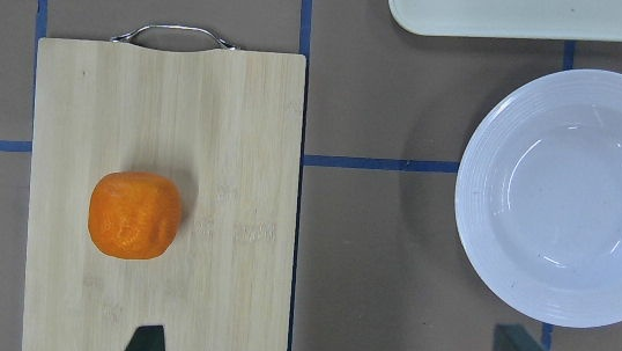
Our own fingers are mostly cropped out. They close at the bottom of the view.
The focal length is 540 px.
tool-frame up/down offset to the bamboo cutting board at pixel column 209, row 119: 0.048m up
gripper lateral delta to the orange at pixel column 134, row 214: 0.129m to the left
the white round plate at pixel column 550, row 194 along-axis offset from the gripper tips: 0.328m
